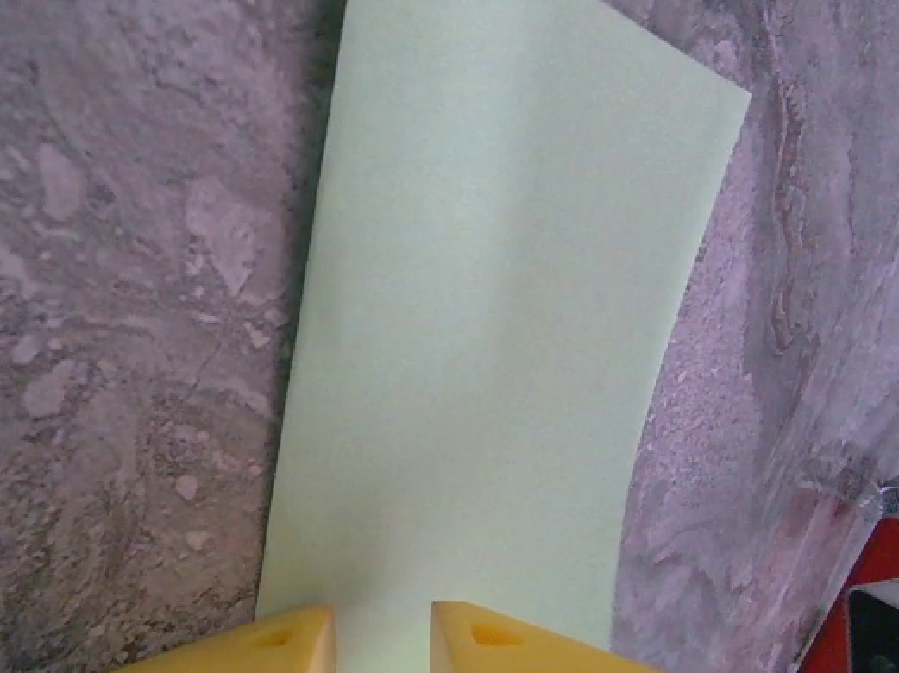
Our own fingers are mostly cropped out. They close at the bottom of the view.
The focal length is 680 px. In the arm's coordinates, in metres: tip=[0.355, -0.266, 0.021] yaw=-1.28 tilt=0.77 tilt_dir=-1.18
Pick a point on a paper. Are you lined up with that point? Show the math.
Paper: pixel (525, 152)
Going straight down, the gripper lands at: (354, 623)
Gap right in the picture ≈ 0.029 m
Gap up in the picture ≈ 0.062 m
Picture right, in the arm's axes = (cos(yaw), sin(yaw)) = (cos(-1.28), sin(-1.28)) = (0.287, -0.958)
Picture up, in the arm's axes = (-sin(yaw), cos(yaw)) = (0.958, 0.287)
Move = gap right × picture right + gap up × picture up = 0.029 × (0.287, -0.958) + 0.062 × (0.958, 0.287) = (0.068, -0.010) m
Target = tip + move = (0.355, -0.266) + (0.068, -0.010) = (0.423, -0.276) m
Distance to move = √(0.068² + (-0.010)²) = 0.069 m
Lined up (within 0.02 m)? 0.069 ≥ 0.02, so no
